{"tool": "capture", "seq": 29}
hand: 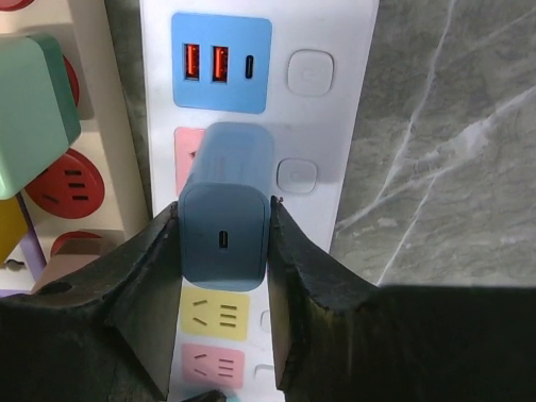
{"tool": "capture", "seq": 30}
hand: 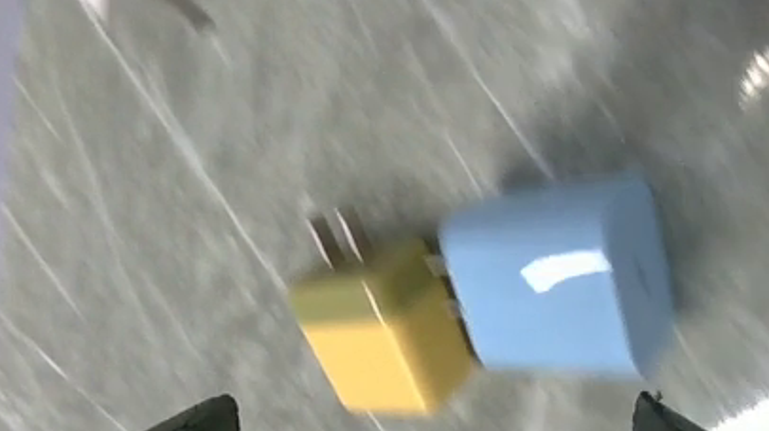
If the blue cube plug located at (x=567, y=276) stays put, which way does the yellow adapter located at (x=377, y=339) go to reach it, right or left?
right
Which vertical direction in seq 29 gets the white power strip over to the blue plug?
down
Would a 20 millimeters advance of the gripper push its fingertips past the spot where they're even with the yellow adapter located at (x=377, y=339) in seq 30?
no
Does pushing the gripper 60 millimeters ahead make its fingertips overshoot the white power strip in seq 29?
yes
